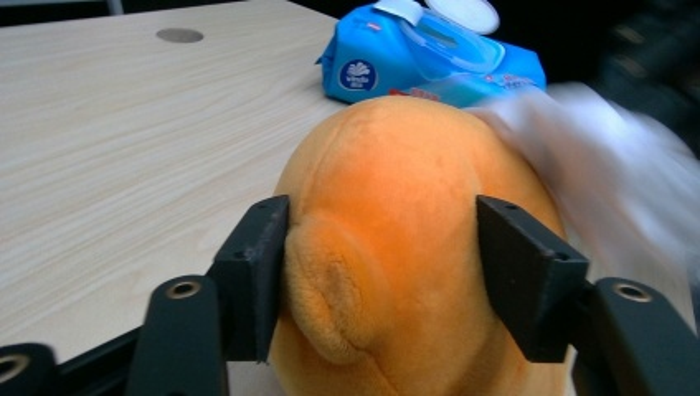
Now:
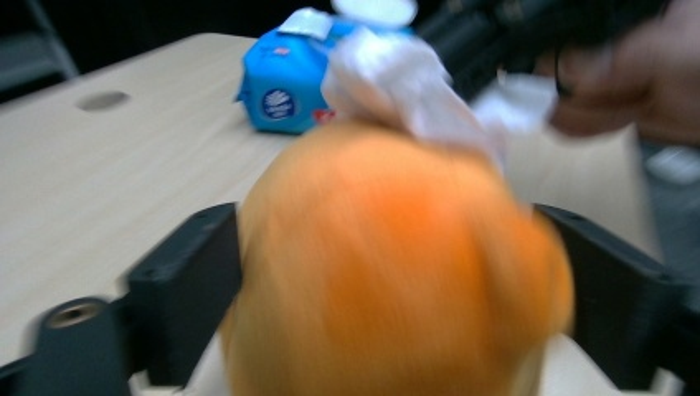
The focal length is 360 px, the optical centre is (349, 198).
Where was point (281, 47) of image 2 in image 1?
[374, 22]
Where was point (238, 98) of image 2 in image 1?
[318, 61]
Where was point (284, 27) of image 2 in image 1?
[379, 5]
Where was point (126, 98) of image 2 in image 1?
[200, 38]
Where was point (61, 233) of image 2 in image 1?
[139, 143]
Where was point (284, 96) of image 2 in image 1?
[366, 69]
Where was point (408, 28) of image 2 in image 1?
[488, 37]
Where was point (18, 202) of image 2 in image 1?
[99, 106]
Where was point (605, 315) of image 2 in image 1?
on the gripper
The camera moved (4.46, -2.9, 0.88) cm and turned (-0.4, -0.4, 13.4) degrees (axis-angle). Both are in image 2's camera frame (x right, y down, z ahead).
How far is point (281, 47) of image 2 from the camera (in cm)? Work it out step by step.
Match in image 1: (374, 22)
Lens distortion: small
With the camera's turn undone = (374, 22) rotated by (0.4, 0.4, -13.4) degrees = (335, 18)
Disparity in x = 335 - 281 = 54 px
Pixels from centre = 335 - 349 = -14 px
Depth = (focal length * move right - pixels from centre * move ahead) / disparity = (360 * 4.46 - (-14) * 0.88) / 54 = (1605.6 - (-12.32)) / 54 = 1617.92 / 54 = 30.0 cm
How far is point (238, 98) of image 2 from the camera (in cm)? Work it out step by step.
Match in image 1: (318, 61)
Lens distortion: small
With the camera's turn undone = (318, 61) rotated by (0.4, 0.4, -13.4) degrees = (289, 69)
Disparity in x = 289 - 238 = 51 px
Pixels from centre = 289 - 349 = -60 px
Depth = (focal length * move right - pixels from centre * move ahead) / disparity = (360 * 4.46 - (-60) * 0.88) / 51 = (1605.6 - (-52.8)) / 51 = 1658.4 / 51 = 32.5 cm
